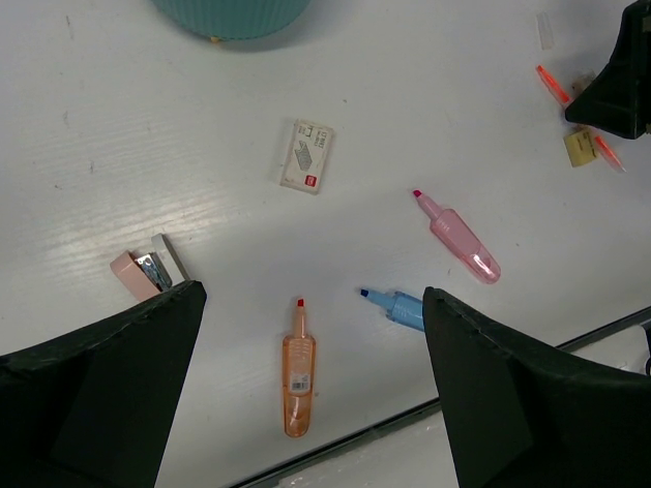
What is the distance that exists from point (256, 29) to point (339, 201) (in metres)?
0.144

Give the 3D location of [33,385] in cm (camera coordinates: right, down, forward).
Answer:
(-4.7, 2.3, 6.5)

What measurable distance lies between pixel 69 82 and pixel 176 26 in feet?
0.293

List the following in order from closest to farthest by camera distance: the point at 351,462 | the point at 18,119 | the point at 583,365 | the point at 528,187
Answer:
the point at 583,365, the point at 18,119, the point at 351,462, the point at 528,187

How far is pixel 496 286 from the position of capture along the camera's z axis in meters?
0.389

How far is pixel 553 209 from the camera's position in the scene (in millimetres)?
402

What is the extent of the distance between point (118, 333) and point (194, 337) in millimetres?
51

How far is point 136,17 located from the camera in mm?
306

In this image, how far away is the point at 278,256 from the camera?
13.24 inches

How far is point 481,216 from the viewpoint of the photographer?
0.382 meters

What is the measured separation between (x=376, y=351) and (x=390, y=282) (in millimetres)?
62

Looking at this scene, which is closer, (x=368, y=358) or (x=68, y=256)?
(x=68, y=256)

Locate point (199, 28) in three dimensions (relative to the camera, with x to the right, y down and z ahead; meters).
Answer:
(-0.090, -0.154, 0.289)

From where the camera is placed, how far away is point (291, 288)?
13.37 inches

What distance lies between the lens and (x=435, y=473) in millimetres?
371

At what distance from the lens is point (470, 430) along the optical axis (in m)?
0.098

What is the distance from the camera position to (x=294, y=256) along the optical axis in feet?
1.114

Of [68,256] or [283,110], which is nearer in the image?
[68,256]

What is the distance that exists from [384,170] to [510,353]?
288 millimetres

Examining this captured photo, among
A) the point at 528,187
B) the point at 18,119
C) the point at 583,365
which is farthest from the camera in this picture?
the point at 528,187

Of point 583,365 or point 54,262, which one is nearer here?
point 583,365

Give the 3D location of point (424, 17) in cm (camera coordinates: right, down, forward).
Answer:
(8.9, -20.4, 36.4)

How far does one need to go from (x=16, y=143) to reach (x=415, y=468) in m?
0.418
